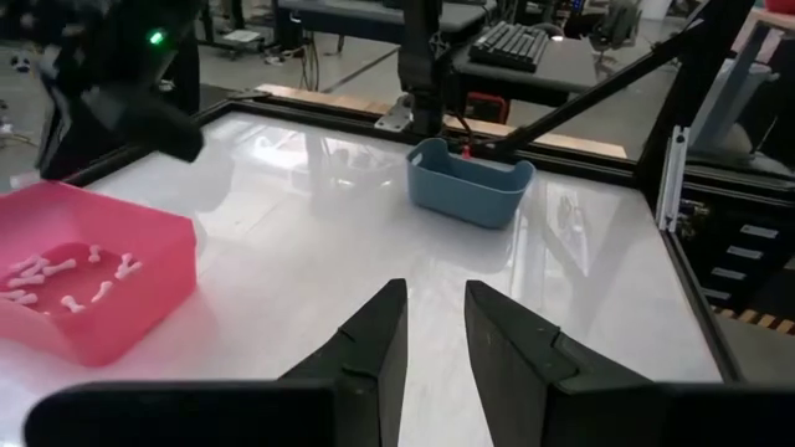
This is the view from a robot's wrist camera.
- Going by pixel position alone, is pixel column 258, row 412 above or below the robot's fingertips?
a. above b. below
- b
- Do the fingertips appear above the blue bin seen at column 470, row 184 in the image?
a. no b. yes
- a
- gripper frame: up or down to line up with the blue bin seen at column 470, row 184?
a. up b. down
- b
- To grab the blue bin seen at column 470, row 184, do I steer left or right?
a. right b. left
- a
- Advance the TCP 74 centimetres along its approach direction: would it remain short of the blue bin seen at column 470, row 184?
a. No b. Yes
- a
